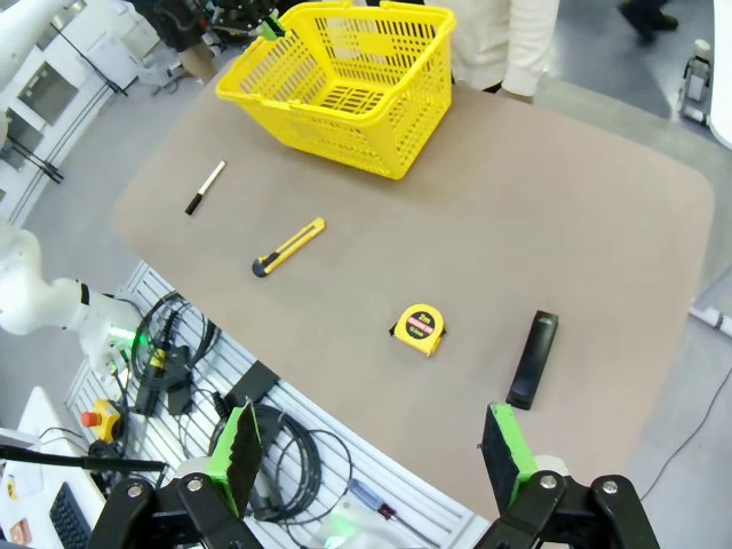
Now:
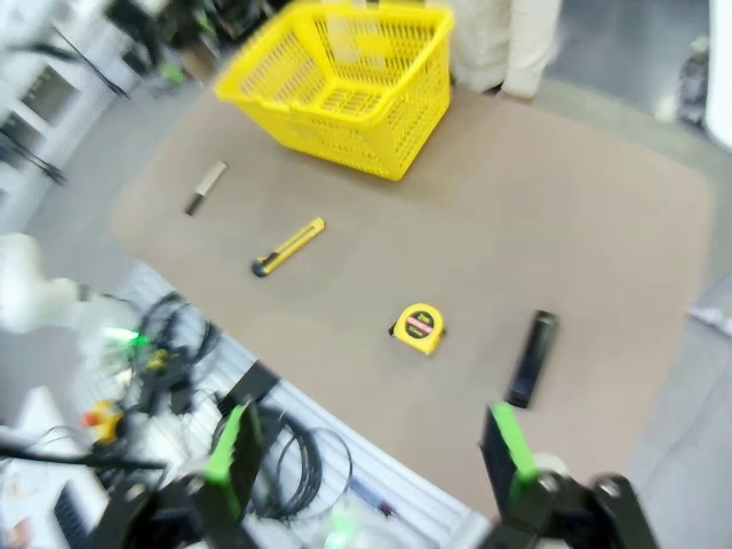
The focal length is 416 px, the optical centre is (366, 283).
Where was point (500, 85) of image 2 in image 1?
[500, 83]
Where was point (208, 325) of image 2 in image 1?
[207, 325]
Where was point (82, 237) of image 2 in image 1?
[81, 236]
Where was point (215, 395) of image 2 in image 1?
[213, 396]
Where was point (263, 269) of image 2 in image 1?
[263, 269]
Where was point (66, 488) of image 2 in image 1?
[63, 490]
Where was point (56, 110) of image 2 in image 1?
[53, 107]
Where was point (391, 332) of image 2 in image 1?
[392, 332]
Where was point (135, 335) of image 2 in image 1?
[133, 335]
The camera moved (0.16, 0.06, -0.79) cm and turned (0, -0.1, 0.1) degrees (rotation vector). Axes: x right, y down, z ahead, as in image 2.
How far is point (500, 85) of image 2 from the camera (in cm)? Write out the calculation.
In image 1: (500, 83)
Lens distortion: too large to triangulate
Depth ≈ 76.7 cm
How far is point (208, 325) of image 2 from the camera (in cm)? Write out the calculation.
In image 1: (207, 325)
Lens distortion: too large to triangulate
Depth ≈ 83.6 cm
